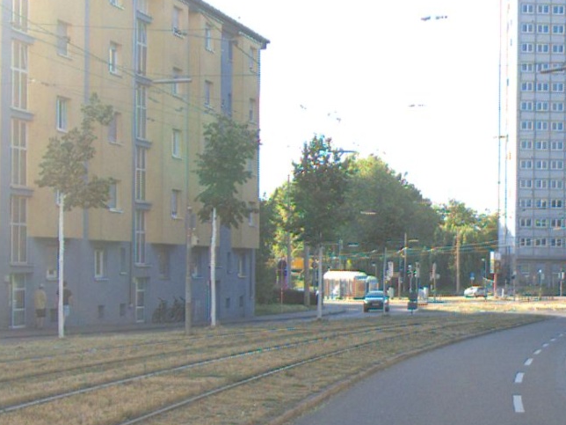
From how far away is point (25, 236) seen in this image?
55400mm

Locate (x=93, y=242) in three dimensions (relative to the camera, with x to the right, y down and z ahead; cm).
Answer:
(-794, 122, 6098)

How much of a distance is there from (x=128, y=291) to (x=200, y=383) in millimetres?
46287

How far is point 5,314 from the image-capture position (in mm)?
53239

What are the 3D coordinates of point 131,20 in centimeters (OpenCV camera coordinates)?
(-659, -802, 6397)

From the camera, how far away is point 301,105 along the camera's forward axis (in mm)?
35521

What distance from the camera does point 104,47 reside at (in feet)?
200

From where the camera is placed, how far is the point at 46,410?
1493 centimetres

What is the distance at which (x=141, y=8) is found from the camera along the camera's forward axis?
221ft

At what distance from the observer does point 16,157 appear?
5488 cm

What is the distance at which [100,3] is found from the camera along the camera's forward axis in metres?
60.9

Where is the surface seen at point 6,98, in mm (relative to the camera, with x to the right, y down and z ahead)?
(-10059, -3945, 53532)

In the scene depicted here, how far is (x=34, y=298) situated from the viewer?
182 ft
